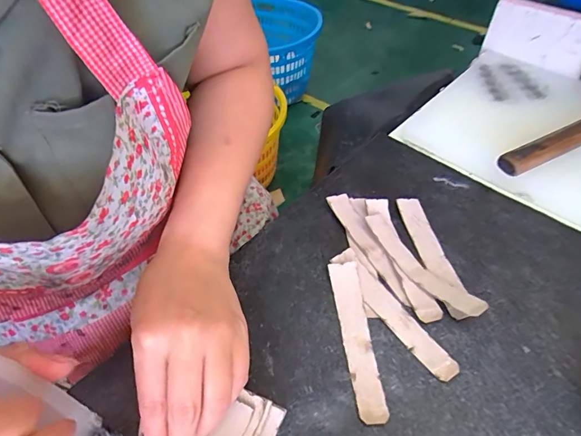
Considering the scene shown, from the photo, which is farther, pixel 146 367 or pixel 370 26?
pixel 370 26

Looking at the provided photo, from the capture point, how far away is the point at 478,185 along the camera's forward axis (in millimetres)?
381

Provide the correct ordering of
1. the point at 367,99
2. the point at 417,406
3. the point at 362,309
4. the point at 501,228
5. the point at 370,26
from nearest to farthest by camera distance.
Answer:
the point at 417,406 < the point at 362,309 < the point at 501,228 < the point at 367,99 < the point at 370,26

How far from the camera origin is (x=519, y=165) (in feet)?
1.20

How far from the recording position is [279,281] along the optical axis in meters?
0.32

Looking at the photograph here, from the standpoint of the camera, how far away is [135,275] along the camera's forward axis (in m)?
0.32

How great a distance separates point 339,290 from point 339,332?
3.3 cm

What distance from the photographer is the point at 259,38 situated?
35.3 centimetres

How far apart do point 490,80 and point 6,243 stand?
51.5cm

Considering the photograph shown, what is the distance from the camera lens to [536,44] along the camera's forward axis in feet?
1.62

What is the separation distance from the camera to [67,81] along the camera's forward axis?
0.643ft

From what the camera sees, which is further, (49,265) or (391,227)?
(391,227)

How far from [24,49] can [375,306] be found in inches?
10.51

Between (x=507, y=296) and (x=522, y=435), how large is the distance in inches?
3.80

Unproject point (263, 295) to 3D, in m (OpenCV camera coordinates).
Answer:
(-0.022, 0.062, 0.313)

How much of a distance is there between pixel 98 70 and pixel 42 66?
0.03m

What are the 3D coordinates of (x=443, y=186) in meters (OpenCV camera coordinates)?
(0.146, -0.030, 0.381)

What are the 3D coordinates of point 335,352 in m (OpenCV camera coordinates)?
(0.032, 0.097, 0.283)

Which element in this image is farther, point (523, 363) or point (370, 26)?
point (370, 26)

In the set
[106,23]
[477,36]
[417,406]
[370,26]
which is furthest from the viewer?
[370,26]

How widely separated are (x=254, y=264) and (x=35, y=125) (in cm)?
18.9

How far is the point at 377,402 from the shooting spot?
0.844 feet

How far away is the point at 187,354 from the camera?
0.21m
